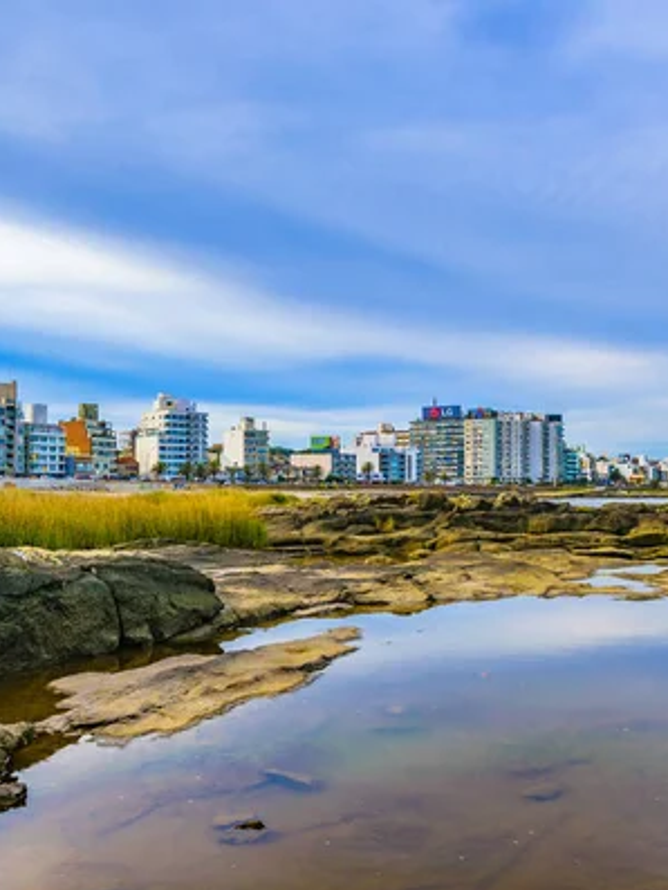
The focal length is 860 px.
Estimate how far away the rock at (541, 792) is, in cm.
617.6
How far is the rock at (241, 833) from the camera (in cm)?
557.0
